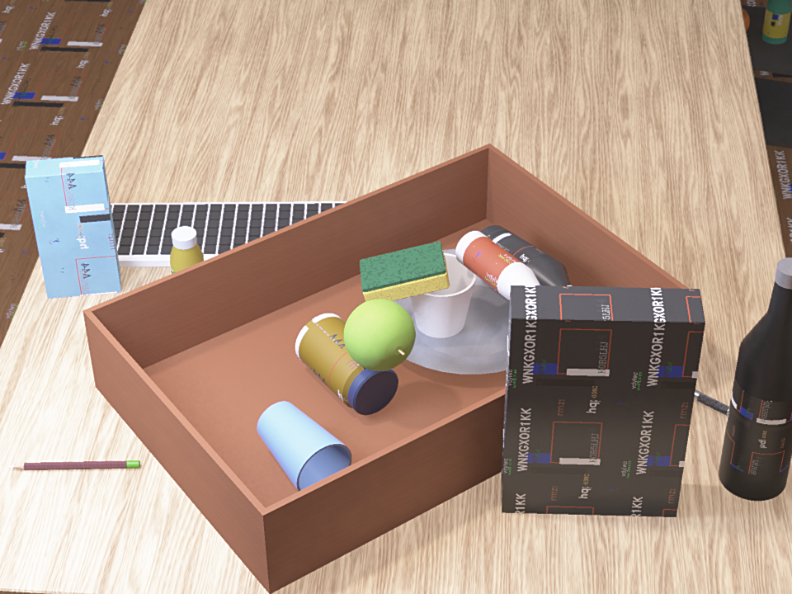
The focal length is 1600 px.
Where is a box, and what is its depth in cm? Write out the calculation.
Location: (599, 398)
Opposite edges: (505, 398), (692, 403)
Span in the image = √((692 - 505)² + (403 - 398)²) = 187 px
True span ≈ 19.4 cm
Distance from the camera = focal length · true span / span in the image = 1600 · 19.4 / 187 = 166.0 cm
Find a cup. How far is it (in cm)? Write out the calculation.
Location: (445, 304)
Opposite edges: (421, 332), (469, 270)
Span in the image = √((469 - 421)² + (332 - 270)²) = 78 px
True span ≈ 9.7 cm
Distance from the camera = focal length · true span / span in the image = 1600 · 9.7 / 78 = 199.0 cm
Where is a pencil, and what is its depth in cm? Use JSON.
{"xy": [78, 465], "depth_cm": 181.9}
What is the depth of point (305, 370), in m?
1.95
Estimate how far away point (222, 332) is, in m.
2.00
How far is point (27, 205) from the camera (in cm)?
336.7
